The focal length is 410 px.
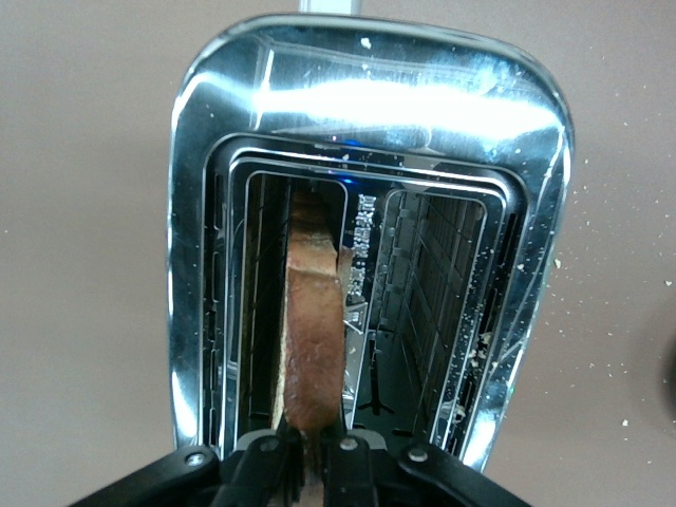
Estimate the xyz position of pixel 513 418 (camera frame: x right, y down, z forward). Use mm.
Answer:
(169, 157, 397)

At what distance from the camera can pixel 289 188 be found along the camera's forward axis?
179 millimetres

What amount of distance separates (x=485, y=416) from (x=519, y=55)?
0.471 feet

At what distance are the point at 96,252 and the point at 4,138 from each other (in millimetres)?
111

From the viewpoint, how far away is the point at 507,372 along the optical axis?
17.0 centimetres

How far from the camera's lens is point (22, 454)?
433 millimetres

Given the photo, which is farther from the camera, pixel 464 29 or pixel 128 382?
pixel 128 382

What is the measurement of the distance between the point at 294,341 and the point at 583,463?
429 millimetres

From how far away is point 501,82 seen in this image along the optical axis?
13.4 cm

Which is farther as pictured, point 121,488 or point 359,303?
point 359,303

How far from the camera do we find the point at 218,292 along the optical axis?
0.16 m

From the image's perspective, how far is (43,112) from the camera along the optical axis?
1.047 feet

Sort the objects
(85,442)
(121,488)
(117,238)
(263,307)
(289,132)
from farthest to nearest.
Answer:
(85,442)
(117,238)
(263,307)
(289,132)
(121,488)

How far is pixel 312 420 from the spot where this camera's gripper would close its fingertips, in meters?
0.04

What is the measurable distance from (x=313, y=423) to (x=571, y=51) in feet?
1.03

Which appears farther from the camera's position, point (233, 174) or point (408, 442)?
point (408, 442)

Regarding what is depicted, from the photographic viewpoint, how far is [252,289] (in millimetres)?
174

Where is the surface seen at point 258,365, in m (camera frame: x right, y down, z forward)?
(-0.040, 0.051, 0.195)

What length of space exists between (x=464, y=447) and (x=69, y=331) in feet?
1.21

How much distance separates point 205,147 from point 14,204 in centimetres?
30.4

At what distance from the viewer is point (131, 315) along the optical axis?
1.226ft

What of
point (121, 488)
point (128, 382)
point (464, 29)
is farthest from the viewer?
point (128, 382)

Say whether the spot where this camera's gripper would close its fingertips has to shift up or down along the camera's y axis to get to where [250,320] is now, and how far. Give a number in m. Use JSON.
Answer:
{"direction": "up", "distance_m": 0.035}

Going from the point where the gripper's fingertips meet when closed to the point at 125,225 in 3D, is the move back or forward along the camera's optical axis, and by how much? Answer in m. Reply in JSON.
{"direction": "forward", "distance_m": 0.182}

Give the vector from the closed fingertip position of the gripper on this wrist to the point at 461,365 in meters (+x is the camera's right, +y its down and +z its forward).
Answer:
(0.060, -0.017, 0.007)

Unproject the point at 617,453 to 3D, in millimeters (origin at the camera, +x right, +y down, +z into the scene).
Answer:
(277, 196, 407)

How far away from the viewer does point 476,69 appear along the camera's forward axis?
133 millimetres
